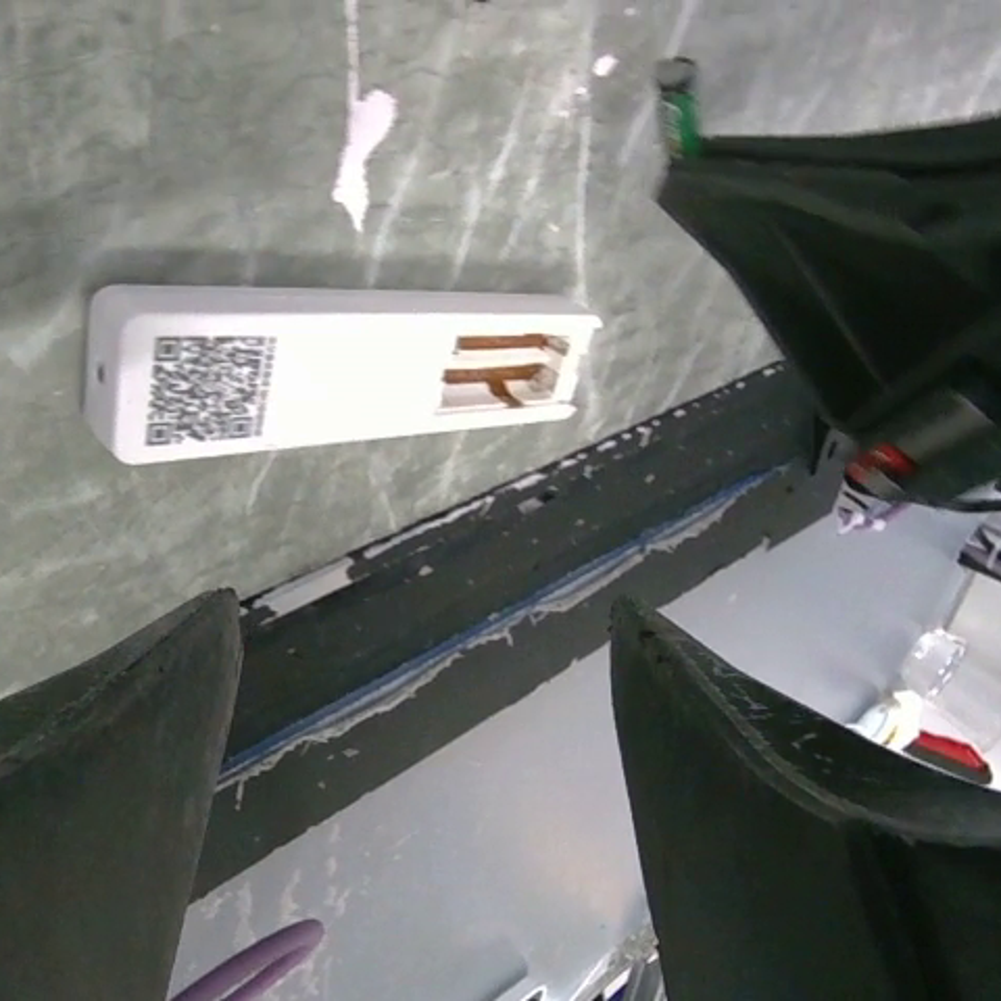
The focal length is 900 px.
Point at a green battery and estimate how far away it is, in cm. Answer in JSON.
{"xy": [678, 109], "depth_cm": 21.6}
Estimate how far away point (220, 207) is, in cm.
20.3
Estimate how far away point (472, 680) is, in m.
0.360
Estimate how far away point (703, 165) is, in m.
0.220
